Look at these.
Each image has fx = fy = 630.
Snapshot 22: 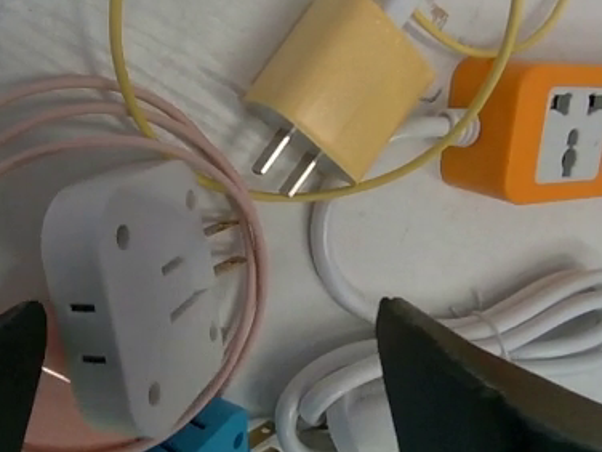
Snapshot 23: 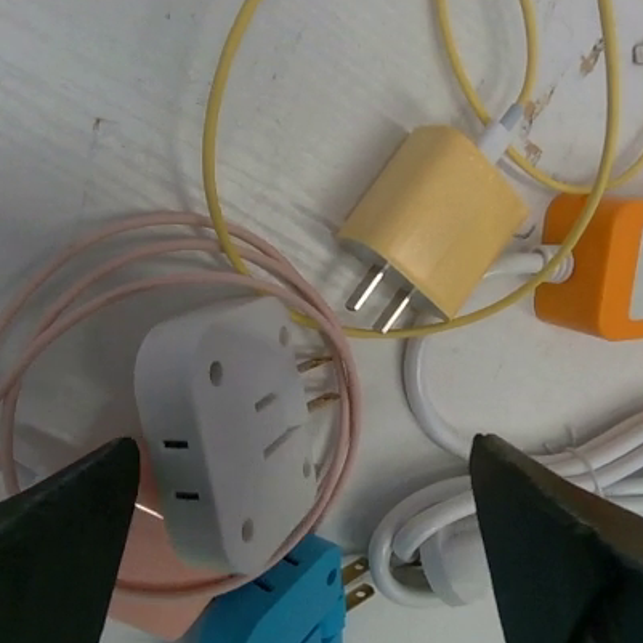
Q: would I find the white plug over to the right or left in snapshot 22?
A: Left.
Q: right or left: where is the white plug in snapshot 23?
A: Left.
